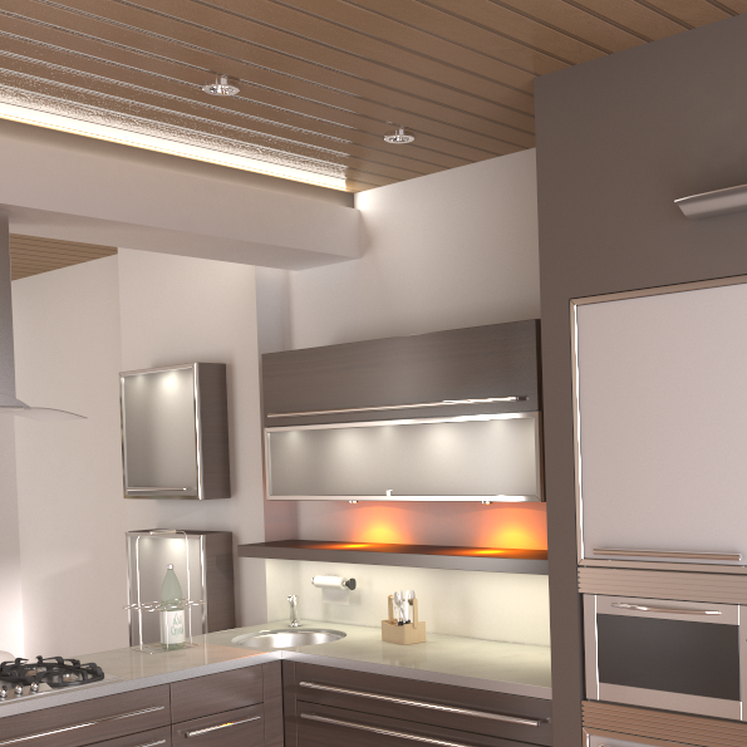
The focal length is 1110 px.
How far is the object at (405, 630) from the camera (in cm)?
425.9
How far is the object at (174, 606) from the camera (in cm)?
424.5
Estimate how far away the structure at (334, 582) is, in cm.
468.7
